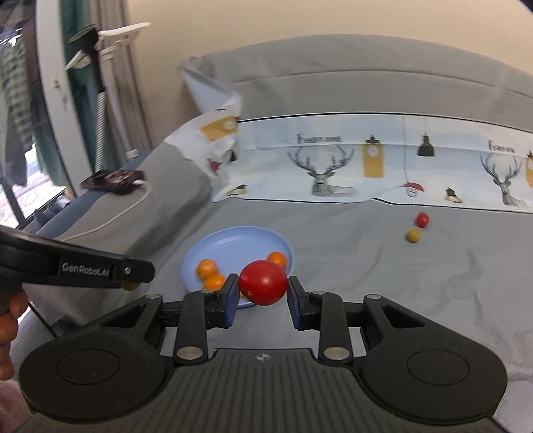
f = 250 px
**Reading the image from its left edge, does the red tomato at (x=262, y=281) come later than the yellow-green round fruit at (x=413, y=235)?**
No

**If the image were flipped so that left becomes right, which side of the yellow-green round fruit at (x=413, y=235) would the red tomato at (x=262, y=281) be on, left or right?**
Right

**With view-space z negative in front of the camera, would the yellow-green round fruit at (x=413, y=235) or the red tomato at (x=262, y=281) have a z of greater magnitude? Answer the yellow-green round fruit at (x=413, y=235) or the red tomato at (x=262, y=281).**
The yellow-green round fruit

